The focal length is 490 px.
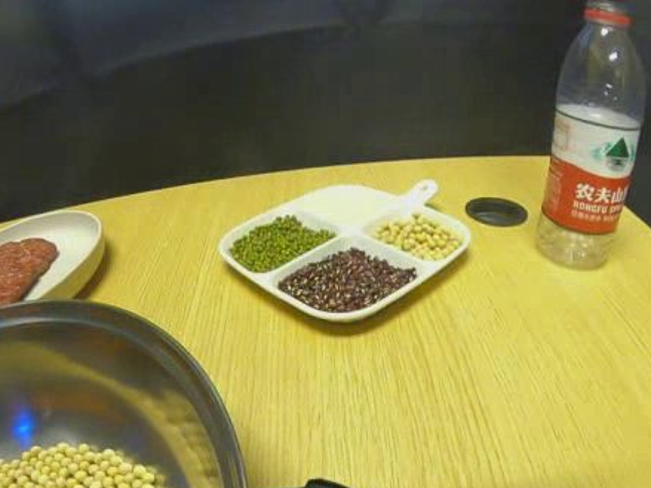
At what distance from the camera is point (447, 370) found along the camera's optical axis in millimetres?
252

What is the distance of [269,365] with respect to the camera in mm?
271

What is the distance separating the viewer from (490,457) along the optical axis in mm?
195

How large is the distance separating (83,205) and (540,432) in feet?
1.890

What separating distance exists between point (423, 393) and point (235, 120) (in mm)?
431

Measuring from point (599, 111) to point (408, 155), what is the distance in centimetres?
31.5

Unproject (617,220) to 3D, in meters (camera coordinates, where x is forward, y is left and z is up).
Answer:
(0.307, -0.215, 0.030)

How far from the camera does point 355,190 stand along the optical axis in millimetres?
447

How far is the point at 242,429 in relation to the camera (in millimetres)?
228

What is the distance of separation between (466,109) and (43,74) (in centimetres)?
51.6

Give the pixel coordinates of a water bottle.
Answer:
[592,143]

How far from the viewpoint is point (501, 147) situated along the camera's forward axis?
56.6cm

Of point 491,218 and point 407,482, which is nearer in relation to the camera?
point 407,482

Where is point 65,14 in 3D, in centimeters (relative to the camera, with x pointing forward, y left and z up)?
(44.9, 29.8, 33.4)

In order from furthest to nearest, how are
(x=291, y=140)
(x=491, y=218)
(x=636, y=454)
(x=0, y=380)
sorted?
(x=291, y=140), (x=491, y=218), (x=0, y=380), (x=636, y=454)

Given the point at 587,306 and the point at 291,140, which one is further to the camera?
the point at 291,140

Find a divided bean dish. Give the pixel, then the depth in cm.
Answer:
(346,249), 36.3 cm

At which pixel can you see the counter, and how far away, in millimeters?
[571, 410], 213 millimeters

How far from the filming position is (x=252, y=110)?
53.9 centimetres

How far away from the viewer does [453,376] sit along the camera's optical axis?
0.247 meters
